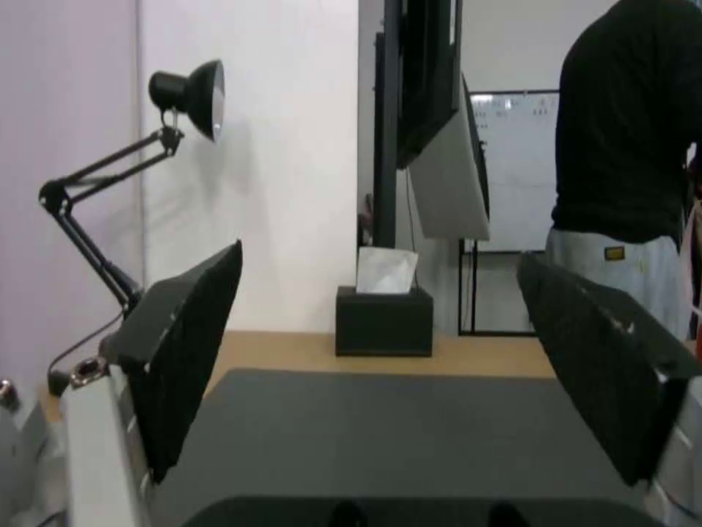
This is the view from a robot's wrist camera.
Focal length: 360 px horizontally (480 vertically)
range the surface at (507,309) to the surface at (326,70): 255.1 centimeters
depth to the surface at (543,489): 36.2 centimeters
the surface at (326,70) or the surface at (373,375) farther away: The surface at (326,70)
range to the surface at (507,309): 292.6 centimeters
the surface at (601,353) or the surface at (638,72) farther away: The surface at (638,72)
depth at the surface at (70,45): 83.5 centimeters
